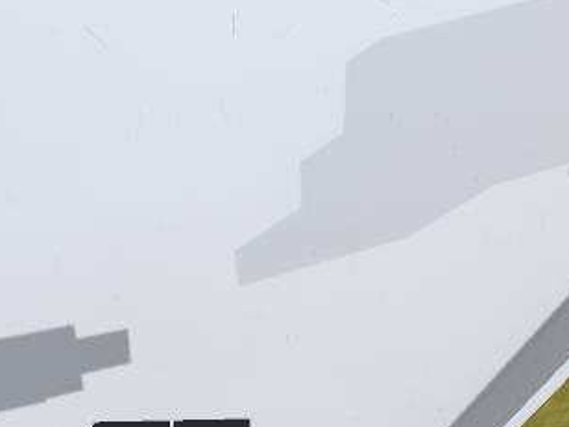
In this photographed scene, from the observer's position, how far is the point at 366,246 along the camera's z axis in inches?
5.97

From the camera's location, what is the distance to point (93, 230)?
0.125m

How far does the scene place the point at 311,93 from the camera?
12.6 centimetres

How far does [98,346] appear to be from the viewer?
0.141 metres

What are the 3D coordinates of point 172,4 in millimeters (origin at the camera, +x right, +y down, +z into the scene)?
(-17, -31, 109)

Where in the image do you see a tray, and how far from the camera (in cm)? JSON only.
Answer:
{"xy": [135, 196], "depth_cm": 12.4}

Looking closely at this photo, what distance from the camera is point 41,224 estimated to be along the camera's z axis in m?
0.120

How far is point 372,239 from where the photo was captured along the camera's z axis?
0.495 ft

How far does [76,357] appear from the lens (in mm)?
140

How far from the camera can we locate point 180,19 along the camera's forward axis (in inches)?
4.34
